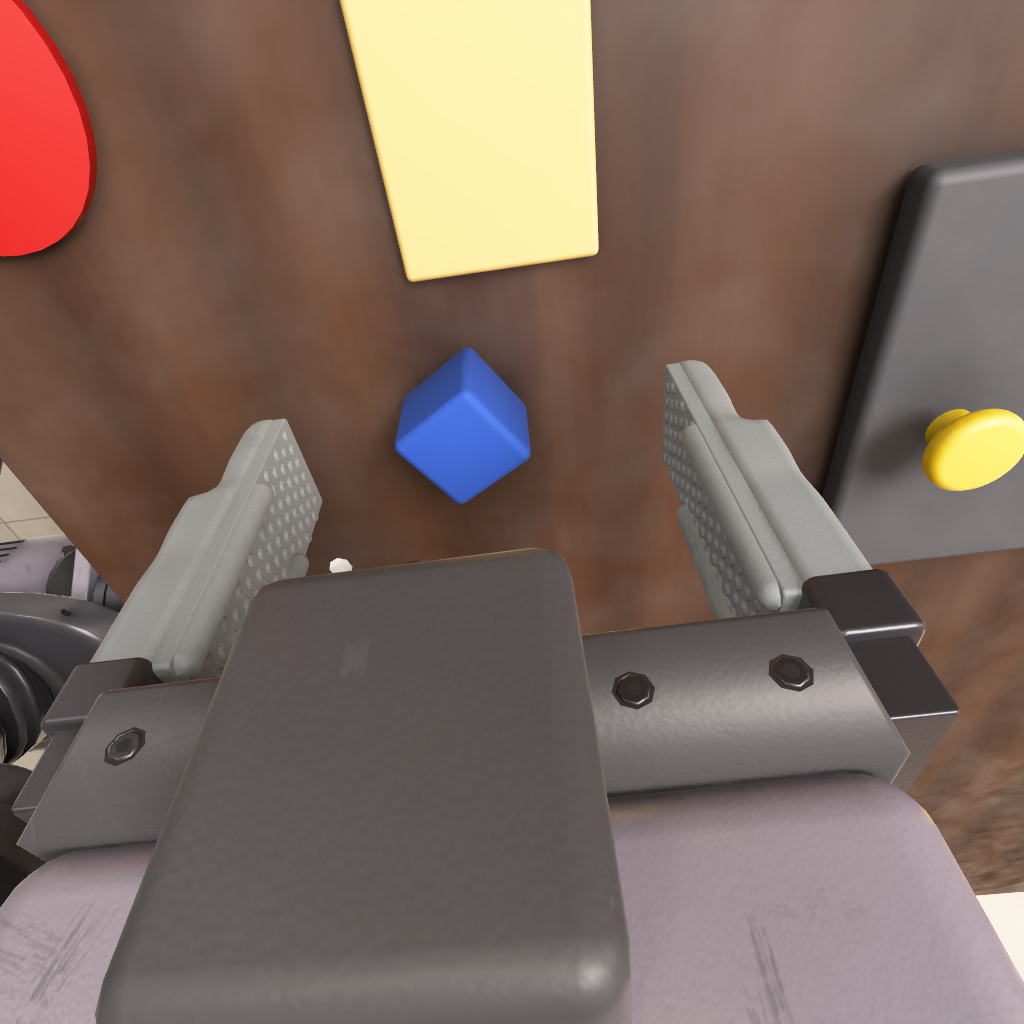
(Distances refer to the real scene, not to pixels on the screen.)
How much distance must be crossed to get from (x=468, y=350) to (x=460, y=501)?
0.051 meters

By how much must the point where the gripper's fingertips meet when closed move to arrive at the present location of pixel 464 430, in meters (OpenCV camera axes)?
(-0.007, -0.006, 0.028)

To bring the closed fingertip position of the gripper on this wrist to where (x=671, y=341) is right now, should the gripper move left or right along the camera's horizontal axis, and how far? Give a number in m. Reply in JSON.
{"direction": "right", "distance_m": 0.063}

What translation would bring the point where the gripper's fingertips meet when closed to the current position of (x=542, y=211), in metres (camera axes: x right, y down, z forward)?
(0.017, -0.068, 0.016)

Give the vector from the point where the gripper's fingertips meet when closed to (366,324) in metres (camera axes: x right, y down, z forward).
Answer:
(-0.040, -0.042, 0.040)

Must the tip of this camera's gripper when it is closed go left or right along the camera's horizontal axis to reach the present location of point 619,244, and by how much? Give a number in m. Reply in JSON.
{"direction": "right", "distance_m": 0.041}

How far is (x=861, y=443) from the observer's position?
0.219 meters

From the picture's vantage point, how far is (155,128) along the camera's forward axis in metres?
0.160

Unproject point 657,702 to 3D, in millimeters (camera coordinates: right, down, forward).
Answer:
(16, 21, 66)

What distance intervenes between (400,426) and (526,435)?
0.042 metres

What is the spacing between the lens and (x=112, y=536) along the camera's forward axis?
253 mm

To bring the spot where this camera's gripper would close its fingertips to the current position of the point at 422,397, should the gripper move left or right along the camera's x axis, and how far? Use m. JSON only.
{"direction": "left", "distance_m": 0.022}

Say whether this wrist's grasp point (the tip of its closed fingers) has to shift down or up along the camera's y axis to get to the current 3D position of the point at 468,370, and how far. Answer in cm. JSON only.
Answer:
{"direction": "up", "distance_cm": 2.5}

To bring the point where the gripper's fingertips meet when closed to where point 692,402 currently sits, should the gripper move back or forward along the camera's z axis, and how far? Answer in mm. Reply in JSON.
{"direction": "back", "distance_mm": 27}

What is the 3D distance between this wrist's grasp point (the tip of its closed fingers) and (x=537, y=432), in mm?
73

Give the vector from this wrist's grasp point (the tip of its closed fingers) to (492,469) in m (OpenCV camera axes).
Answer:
(0.002, 0.006, 0.039)

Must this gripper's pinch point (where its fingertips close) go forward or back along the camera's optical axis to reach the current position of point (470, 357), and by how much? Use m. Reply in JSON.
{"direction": "forward", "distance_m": 0.039}

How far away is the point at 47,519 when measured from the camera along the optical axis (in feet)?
4.508

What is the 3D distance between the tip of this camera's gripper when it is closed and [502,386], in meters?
0.055

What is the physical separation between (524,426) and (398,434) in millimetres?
42
